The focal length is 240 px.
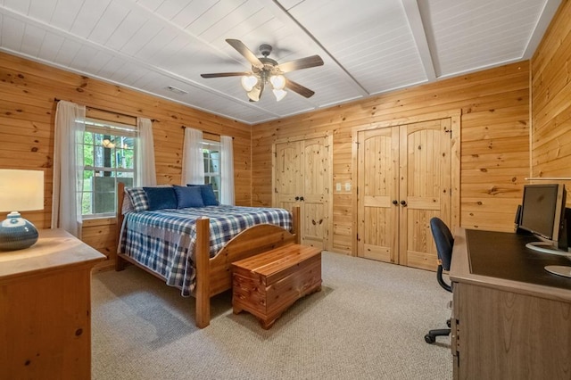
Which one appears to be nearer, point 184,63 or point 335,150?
point 184,63

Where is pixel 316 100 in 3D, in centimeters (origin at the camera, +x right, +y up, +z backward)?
(51, 149, -401)

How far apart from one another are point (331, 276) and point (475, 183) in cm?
214

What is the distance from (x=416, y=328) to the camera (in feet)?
6.43

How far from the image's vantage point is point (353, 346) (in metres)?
1.75

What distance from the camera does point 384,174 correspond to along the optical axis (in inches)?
145

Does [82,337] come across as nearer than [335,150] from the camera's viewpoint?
Yes

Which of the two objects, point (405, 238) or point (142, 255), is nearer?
point (142, 255)

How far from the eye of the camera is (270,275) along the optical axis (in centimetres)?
195

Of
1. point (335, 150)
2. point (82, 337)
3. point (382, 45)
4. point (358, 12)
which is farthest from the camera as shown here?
point (335, 150)

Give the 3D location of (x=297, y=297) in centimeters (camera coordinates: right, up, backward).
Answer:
(11, -100, -225)

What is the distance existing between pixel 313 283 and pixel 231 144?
10.9 ft

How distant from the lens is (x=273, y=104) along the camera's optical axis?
4.24 m

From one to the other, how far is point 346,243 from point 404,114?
2.19m

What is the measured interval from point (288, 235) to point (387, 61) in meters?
2.33

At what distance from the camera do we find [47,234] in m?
1.77

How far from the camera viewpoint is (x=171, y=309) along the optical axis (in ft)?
7.45

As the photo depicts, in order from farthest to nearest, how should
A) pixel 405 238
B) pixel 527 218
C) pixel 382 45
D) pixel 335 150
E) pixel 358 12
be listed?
pixel 335 150 > pixel 405 238 > pixel 382 45 > pixel 358 12 > pixel 527 218

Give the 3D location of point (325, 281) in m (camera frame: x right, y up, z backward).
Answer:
(0.48, -1.11, -2.93)

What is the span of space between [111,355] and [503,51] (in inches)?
176

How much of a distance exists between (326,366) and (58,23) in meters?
3.50

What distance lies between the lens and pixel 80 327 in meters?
1.16

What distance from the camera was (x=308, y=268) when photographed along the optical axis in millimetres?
2412
